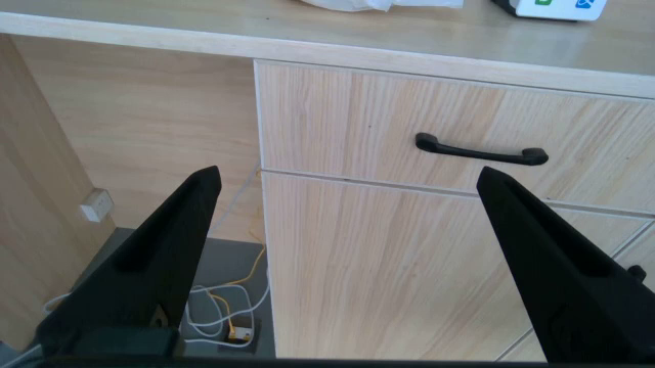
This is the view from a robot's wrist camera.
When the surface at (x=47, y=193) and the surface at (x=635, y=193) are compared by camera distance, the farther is the surface at (x=47, y=193).
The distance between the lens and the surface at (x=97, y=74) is 897 mm.
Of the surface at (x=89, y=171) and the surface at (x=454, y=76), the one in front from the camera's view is the surface at (x=454, y=76).
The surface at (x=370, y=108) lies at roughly 317 mm from the camera.
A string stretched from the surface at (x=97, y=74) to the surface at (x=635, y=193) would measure 1107 mm.
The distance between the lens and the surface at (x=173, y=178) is 1132 mm.
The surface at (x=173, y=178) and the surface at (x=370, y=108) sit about 983 mm from each other.
